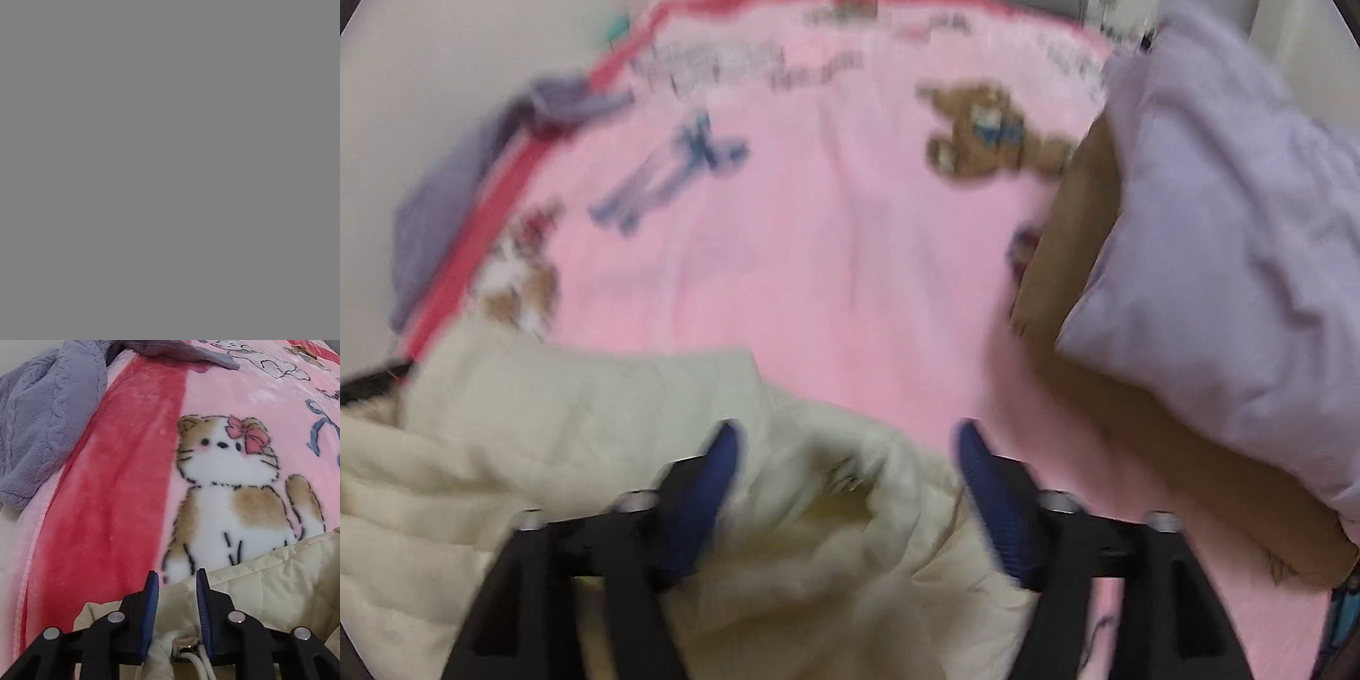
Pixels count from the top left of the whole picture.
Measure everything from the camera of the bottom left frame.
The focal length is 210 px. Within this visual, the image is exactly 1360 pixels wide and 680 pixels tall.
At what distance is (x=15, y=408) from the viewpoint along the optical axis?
0.173 meters

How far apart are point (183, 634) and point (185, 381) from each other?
0.357m

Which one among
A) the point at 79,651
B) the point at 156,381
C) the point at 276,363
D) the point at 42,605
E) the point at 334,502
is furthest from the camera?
the point at 276,363

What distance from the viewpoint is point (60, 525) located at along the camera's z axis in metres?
0.176

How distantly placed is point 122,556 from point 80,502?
0.068 metres

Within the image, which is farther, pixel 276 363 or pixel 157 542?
pixel 276 363

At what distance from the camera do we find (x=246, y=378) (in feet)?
1.111

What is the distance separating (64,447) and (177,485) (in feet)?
0.417

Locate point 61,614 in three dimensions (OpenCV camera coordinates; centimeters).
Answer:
(-9.0, 8.3, 14.1)

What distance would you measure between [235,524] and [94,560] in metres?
0.126

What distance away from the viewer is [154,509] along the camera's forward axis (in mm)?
190

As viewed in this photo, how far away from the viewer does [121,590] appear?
0.511 feet

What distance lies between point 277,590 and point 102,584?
0.425 feet

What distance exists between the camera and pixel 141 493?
197 millimetres

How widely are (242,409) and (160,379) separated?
0.147 m

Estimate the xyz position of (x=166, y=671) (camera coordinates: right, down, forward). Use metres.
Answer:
(-0.003, 0.075, 0.078)

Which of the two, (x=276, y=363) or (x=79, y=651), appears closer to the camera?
(x=79, y=651)

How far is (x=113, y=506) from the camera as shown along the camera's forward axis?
7.47 inches

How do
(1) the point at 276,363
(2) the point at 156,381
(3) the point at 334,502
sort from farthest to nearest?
(1) the point at 276,363, (2) the point at 156,381, (3) the point at 334,502

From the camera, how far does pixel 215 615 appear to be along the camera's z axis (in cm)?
7.6

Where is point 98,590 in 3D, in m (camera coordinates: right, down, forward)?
(-0.058, 0.063, 0.154)

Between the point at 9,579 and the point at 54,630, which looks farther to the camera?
the point at 9,579

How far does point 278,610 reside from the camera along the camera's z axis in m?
0.111
